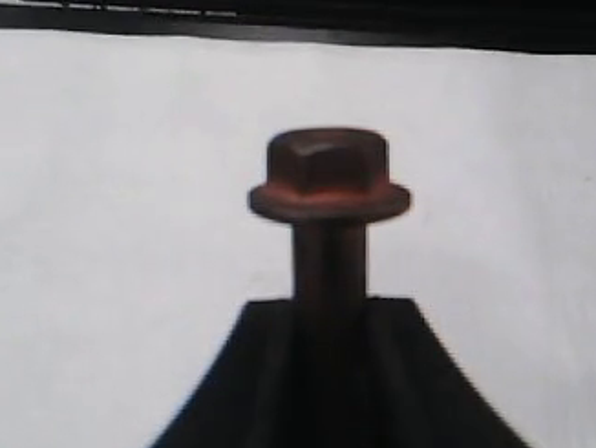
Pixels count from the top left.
Distance between the worktop seen at (136, 269) and the spot at pixel (116, 289) please
Report lengths in centimeters. Digits only. -> 1.6
How far does the camera sit from the worktop seen at (136, 269) (centimeters)? Digits only. -> 52.9
Estimate the camera's range to the spot at pixel (39, 57). Report lengths in centimeters. Digits only. -> 60.9
Find the distance between the spot at pixel (75, 176) and the spot at pixel (185, 88). Report lengths in centimeters. Digits only. -> 9.3
In terms of depth, which comes first from the camera: the spot at pixel (390, 68) or the spot at pixel (116, 289)? -> spot at pixel (116, 289)
Using depth, how far is the spot at pixel (390, 68) from the spot at pixel (39, 57) (centimeters)? Digits only. -> 23.9
What's the straight distance from the spot at pixel (143, 83) over to the spot at pixel (74, 0) (centimeters)? Digits only. -> 13.3
